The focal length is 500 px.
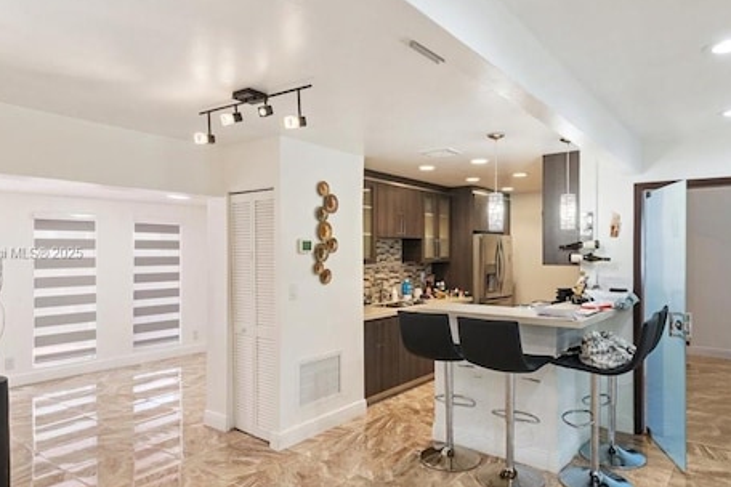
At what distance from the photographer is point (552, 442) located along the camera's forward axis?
3404 millimetres

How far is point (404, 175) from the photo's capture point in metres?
6.01

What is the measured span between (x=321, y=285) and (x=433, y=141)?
5.20 feet

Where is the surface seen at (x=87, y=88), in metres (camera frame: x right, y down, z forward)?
(-1.56, -0.87, 2.91)

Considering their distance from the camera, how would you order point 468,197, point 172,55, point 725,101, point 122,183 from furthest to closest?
point 468,197 → point 122,183 → point 725,101 → point 172,55

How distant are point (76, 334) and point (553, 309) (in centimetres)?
603

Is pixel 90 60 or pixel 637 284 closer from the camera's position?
pixel 90 60

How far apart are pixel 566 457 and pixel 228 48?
3.42 meters

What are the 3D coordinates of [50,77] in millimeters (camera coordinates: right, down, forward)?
(-1655, -874, 2732)

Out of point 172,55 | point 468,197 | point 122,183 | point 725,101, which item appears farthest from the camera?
point 468,197

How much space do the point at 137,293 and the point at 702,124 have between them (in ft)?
23.0

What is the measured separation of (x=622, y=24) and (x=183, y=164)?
11.1 ft

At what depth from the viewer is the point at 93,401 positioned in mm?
5425

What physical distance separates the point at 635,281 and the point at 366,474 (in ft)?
8.92

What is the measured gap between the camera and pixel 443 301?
602 centimetres

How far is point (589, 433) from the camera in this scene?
3.89m

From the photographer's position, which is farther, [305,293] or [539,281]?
[539,281]

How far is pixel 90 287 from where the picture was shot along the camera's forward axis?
22.2 ft

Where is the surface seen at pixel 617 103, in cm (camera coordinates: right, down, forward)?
(164, -91, 315)

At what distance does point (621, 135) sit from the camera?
11.8 feet

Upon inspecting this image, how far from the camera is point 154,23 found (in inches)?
81.8

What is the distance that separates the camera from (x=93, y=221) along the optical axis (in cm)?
678
